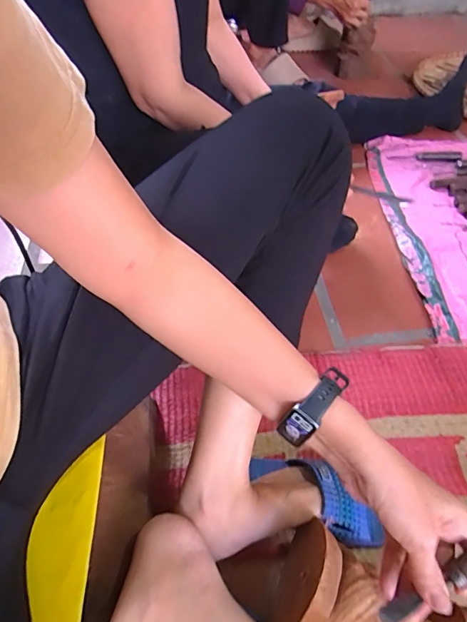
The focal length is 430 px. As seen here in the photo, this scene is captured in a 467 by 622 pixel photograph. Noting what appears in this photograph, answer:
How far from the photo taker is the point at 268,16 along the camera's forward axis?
117.4 centimetres

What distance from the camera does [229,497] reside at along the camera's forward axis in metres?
0.421

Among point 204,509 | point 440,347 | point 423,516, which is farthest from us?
point 440,347

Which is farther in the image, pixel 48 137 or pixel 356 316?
pixel 356 316

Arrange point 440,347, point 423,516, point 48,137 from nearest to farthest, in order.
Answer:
point 48,137 → point 423,516 → point 440,347

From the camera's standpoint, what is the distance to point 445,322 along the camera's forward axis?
0.680m

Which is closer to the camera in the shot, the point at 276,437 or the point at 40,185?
the point at 40,185

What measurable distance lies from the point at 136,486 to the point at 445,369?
46.5 cm

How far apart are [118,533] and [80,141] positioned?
1.219 ft

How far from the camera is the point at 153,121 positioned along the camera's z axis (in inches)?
25.07

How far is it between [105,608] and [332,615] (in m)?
0.208

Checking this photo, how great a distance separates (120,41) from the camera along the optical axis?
539 millimetres

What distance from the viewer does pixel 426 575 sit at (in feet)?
0.944

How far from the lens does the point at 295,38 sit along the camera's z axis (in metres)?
1.437

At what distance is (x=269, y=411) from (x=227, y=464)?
0.373 feet

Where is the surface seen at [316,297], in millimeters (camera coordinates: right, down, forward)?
(149, -21, 738)

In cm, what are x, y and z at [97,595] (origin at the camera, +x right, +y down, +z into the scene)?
(-12.5, 26.7, 39.5)

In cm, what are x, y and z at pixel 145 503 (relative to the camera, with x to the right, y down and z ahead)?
(-9.4, 21.3, 46.6)

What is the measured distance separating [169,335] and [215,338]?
0.130 ft

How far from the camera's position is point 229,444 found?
1.363 ft

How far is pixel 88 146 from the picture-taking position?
245 millimetres

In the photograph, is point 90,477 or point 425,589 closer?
point 425,589

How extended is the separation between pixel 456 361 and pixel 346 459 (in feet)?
1.341
